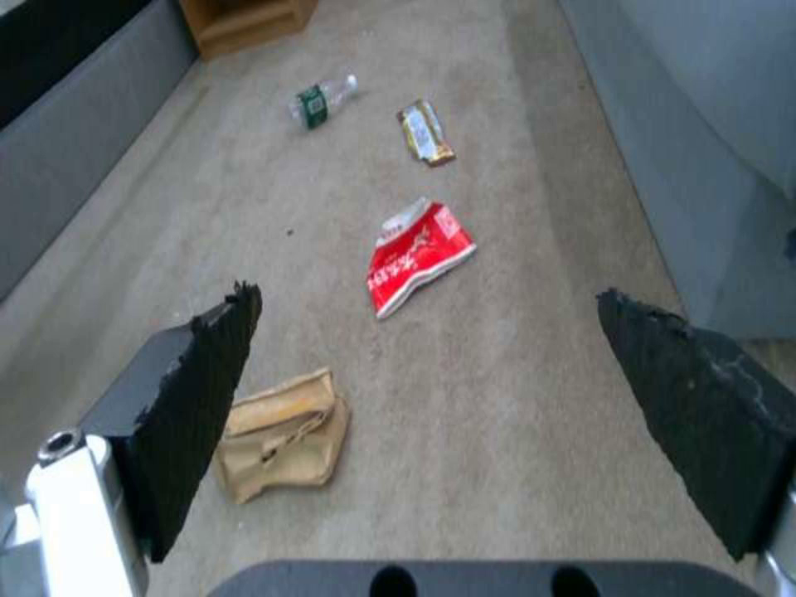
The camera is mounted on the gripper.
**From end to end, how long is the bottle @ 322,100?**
16.9 cm.

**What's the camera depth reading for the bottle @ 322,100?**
93.9 cm.

